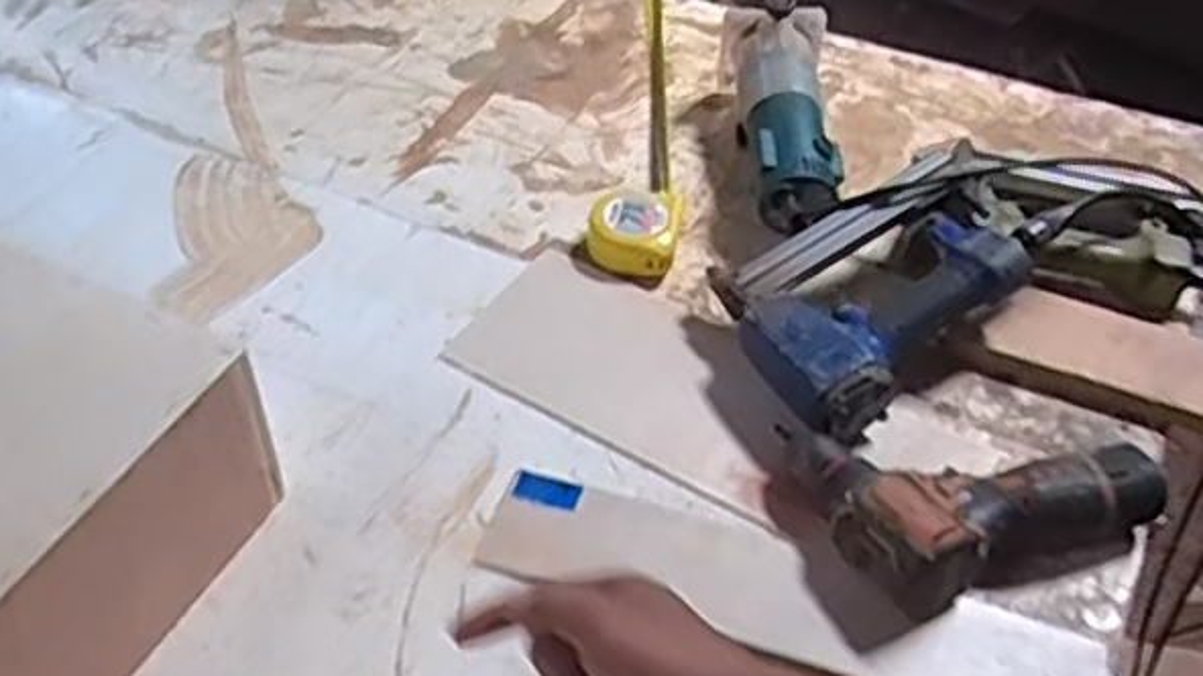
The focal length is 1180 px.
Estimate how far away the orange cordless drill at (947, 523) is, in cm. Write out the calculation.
Edges: (792, 470), (1167, 490)
True span ≈ 24.0 cm
Apparent span = √((1167 - 792)² + (490 - 470)²) = 376 px
Distance = focal length · true span / apparent span = 1180 · 24.0 / 376 = 75.3 cm
